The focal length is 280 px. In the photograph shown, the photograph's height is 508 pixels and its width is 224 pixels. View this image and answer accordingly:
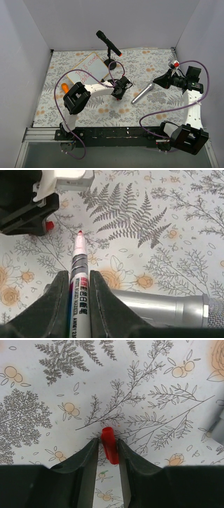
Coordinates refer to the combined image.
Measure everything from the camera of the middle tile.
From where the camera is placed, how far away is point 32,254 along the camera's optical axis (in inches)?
16.81

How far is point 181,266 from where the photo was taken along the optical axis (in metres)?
0.392

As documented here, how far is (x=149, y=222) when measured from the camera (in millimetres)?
424

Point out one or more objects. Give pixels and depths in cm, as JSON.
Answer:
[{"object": "white marker", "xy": [78, 307], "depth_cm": 12.0}]

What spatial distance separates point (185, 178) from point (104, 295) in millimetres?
381

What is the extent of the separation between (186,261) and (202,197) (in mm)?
106

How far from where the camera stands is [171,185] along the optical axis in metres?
0.444

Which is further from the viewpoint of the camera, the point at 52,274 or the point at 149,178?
the point at 149,178

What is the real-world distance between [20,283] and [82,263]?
0.912 ft

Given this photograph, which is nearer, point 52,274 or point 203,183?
point 52,274

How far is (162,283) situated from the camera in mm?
386

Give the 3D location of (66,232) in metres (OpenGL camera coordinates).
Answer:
(-0.072, 0.034, -0.435)

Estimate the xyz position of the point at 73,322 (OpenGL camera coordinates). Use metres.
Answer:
(-0.015, -0.027, -0.110)

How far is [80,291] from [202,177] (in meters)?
0.373

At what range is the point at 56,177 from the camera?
0.923 ft

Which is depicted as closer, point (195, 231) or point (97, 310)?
point (97, 310)

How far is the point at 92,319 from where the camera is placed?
108mm

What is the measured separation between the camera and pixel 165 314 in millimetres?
336
